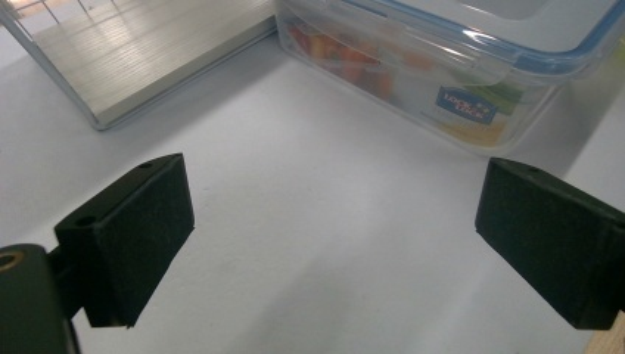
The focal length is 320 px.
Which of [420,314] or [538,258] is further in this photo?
[420,314]

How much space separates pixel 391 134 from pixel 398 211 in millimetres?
54

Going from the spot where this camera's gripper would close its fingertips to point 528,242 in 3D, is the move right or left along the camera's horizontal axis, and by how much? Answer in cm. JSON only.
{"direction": "right", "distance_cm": 4.4}

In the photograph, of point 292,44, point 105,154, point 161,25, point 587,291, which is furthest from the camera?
point 161,25

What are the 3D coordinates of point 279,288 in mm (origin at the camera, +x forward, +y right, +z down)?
(146, -15, 51)

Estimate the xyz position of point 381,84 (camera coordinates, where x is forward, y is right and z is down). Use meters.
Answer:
(0.197, 0.042, -0.057)

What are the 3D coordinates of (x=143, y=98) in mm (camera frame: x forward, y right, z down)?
(220, -117, -55)

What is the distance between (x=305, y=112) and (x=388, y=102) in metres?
0.054

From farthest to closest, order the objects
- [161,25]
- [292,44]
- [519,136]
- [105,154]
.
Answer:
[161,25] → [292,44] → [105,154] → [519,136]

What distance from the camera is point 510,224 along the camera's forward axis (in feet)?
0.277

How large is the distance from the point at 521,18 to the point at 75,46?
31.2 centimetres

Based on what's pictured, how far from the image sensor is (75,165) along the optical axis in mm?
200

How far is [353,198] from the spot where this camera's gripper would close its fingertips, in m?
0.062

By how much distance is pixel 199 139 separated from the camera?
20.5cm

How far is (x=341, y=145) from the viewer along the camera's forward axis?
19.4cm

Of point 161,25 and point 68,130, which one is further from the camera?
point 161,25

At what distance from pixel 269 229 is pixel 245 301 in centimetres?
3.7

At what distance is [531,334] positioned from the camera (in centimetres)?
12.8

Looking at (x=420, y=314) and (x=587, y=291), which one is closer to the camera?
(x=587, y=291)

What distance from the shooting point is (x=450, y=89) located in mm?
164

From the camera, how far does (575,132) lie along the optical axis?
188 mm

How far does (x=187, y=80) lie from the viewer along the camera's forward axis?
0.238 meters

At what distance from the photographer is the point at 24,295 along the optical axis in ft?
0.168

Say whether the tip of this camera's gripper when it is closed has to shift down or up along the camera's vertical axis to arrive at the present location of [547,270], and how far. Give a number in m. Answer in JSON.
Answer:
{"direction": "down", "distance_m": 0.020}

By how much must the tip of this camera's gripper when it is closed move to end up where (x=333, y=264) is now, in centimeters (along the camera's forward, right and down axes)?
(3.9, 0.0, 3.9)

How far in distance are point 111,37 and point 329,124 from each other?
205 mm
